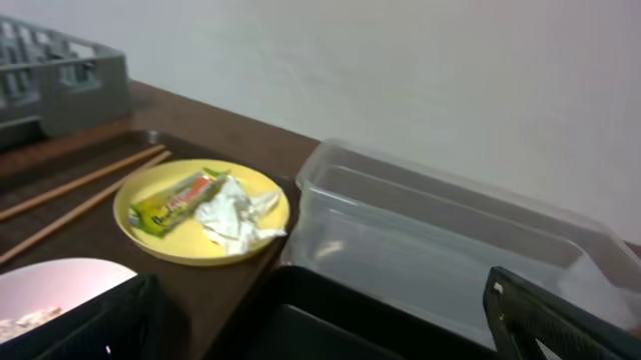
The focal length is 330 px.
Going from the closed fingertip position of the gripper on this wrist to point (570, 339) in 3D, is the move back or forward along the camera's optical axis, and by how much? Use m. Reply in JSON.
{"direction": "back", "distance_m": 0.032}

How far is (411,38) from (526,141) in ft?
0.831

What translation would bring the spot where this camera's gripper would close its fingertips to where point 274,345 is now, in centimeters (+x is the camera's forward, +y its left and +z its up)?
(16.1, 3.4, -9.8)

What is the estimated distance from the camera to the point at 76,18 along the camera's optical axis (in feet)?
2.314

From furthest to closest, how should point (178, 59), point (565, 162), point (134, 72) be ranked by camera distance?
point (134, 72) > point (178, 59) > point (565, 162)

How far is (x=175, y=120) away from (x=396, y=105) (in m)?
0.397

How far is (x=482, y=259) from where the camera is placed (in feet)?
0.901

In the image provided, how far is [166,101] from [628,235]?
2.848 ft

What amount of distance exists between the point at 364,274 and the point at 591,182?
461 mm

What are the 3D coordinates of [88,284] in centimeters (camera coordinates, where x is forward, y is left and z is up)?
(23.7, 16.8, -7.8)

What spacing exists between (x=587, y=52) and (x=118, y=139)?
683mm

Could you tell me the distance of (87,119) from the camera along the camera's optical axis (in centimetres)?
49.7

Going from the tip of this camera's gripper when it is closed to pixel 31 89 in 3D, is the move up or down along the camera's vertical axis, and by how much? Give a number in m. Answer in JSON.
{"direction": "up", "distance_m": 0.148}

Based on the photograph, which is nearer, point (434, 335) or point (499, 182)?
point (434, 335)

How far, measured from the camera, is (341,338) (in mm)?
274

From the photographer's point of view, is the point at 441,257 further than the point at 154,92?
No

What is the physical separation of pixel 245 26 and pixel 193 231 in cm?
42.2

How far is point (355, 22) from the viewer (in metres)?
0.540

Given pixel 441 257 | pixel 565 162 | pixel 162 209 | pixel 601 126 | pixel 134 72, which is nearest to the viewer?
pixel 441 257

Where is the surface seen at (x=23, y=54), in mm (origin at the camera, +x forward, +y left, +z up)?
(583, 531, 225)

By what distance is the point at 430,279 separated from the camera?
29.4cm

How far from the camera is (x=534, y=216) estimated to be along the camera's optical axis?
1.187 ft

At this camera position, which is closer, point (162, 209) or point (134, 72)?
point (162, 209)

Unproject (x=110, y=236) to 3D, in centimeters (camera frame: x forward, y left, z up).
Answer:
(31.4, 20.2, -5.7)

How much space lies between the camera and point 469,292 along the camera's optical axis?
28.9cm

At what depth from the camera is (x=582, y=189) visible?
0.531 metres

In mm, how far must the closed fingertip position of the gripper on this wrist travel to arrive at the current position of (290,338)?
196
